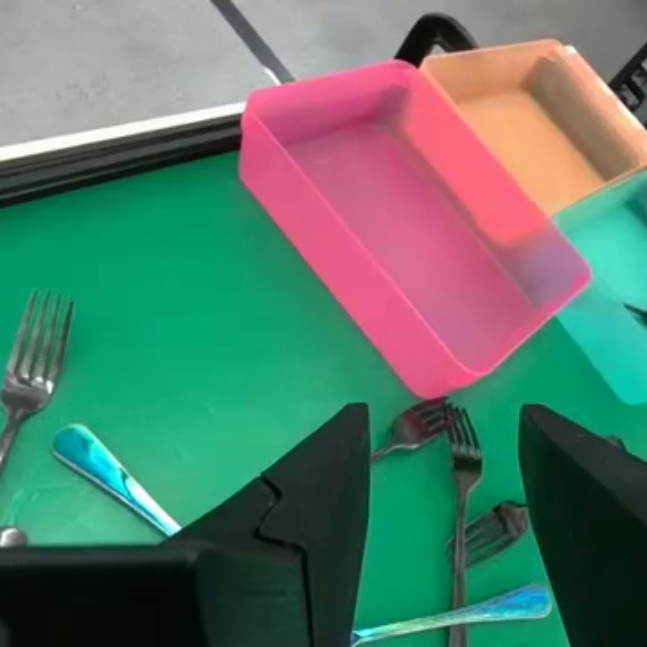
Would the pink rectangular bin @ (448,266) have to move rightward in the picture to reach its centre? no
Is there more horizontal room between the pink rectangular bin @ (448,266) and the left edge of the photo than between it and the right edge? yes
